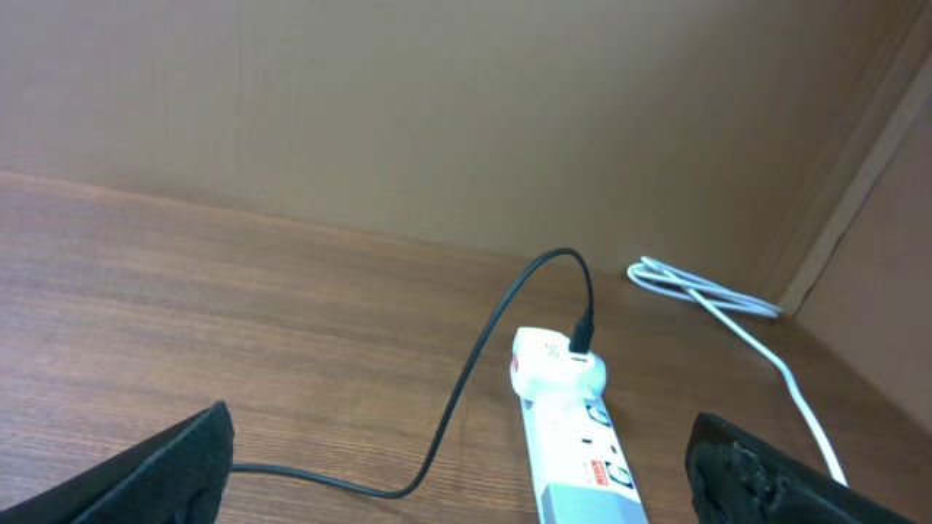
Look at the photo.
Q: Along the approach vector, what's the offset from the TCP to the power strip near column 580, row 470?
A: Along the tool axis, the power strip near column 580, row 470 sits beyond the tool tip by 14.4 cm.
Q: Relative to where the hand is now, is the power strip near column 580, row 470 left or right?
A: To line up with the power strip near column 580, row 470, the gripper must shift right.
